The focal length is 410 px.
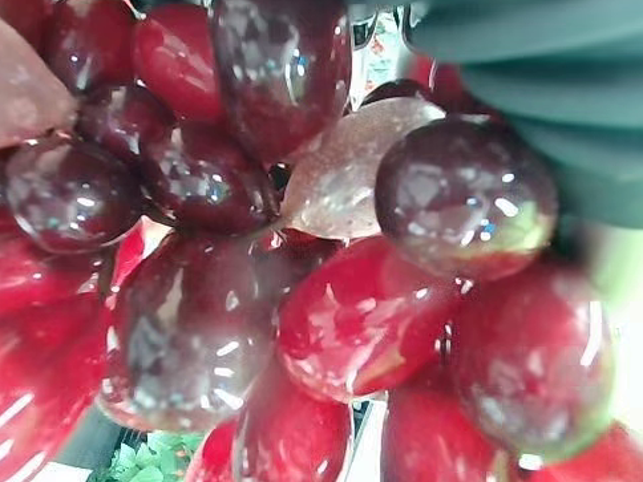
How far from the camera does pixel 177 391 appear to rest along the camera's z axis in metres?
0.067

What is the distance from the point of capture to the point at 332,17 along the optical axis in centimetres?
6.9

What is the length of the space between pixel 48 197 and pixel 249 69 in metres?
0.041

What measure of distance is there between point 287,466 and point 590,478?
0.047 meters

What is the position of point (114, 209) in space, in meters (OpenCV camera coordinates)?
(-0.038, -0.006, 0.078)

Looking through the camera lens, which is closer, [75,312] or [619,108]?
[619,108]

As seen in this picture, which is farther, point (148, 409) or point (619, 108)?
point (148, 409)

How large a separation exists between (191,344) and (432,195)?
0.144 ft

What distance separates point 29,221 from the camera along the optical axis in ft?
0.240

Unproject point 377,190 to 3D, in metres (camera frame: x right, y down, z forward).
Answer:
(0.008, -0.007, 0.061)

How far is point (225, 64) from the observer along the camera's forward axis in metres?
0.070

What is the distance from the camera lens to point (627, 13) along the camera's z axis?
4.2cm

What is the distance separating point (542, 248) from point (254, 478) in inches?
2.33

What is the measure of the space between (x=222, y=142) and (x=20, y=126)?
0.121ft

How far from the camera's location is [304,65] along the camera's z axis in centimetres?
6.8

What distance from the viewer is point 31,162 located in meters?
0.075

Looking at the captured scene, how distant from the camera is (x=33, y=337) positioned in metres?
0.072

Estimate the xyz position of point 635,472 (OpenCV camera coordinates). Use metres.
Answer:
(0.046, 0.034, 0.060)

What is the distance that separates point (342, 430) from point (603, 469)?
0.040 m

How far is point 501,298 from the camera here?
0.196 ft

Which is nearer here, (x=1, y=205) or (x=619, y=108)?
(x=619, y=108)
